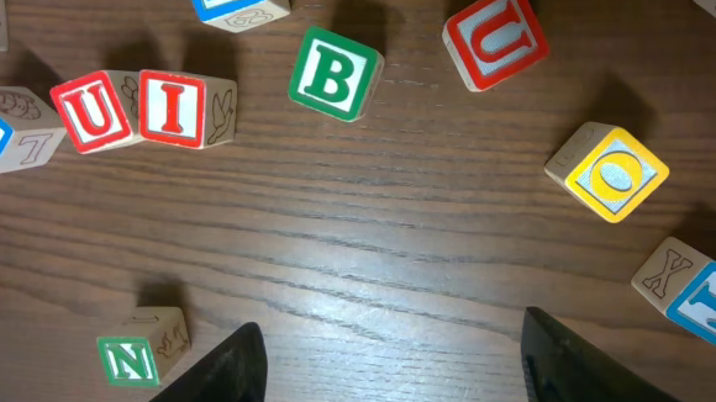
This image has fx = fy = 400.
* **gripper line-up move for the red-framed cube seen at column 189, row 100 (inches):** left by 3.2 / up by 1.6
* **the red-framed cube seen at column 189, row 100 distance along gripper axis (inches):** 3.8
